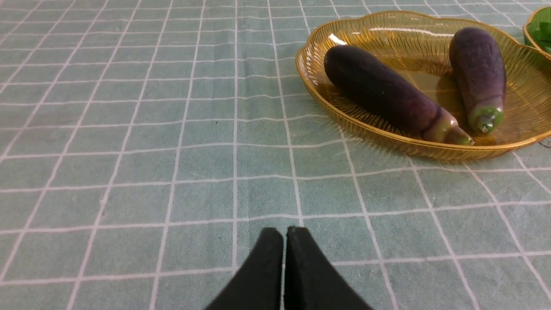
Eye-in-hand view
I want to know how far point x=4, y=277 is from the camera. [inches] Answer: Measured from the camera, point x=4, y=277 is 9.5 inches away.
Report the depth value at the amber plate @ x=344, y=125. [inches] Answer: The camera sees the amber plate @ x=344, y=125 at a depth of 13.1 inches.
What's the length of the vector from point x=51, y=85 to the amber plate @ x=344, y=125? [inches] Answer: Measured in 3D, the distance from point x=51, y=85 to the amber plate @ x=344, y=125 is 11.9 inches.
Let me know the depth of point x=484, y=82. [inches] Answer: Relative to the camera, point x=484, y=82 sits at a depth of 13.4 inches.
